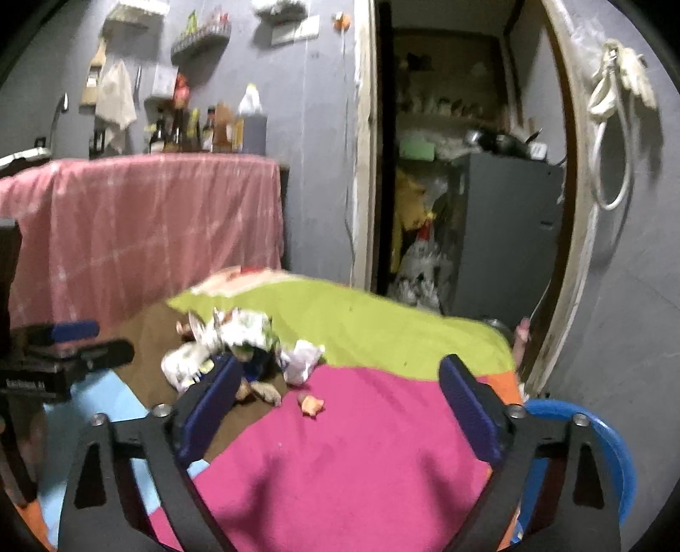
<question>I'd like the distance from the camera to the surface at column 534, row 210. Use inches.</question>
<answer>33.0 inches</answer>
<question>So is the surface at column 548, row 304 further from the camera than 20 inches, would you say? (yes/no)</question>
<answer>yes</answer>
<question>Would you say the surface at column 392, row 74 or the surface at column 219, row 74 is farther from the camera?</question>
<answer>the surface at column 392, row 74</answer>
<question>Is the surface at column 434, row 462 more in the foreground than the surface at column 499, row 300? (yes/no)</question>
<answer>yes</answer>
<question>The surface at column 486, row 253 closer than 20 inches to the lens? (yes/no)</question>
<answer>no</answer>
